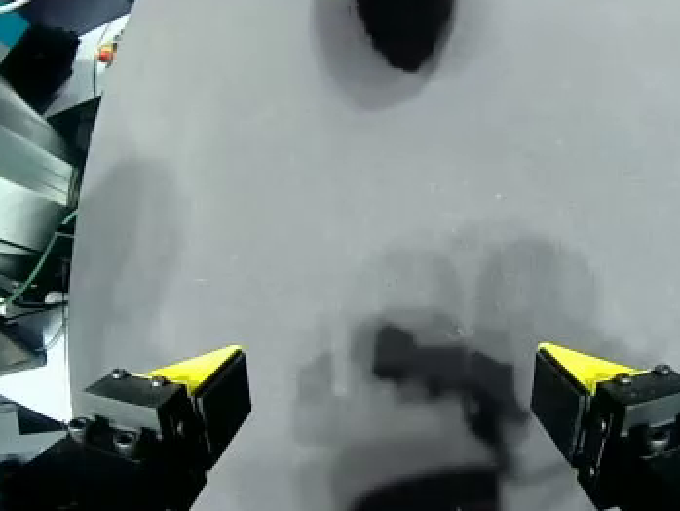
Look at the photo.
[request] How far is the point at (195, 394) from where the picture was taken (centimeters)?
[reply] 8.9
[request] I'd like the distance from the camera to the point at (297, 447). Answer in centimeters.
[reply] 24.4
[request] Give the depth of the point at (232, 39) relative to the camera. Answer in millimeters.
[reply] 317
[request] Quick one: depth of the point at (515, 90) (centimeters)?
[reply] 24.3
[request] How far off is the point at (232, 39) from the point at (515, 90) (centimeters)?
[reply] 24.0
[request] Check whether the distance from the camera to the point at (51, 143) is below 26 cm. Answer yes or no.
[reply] no
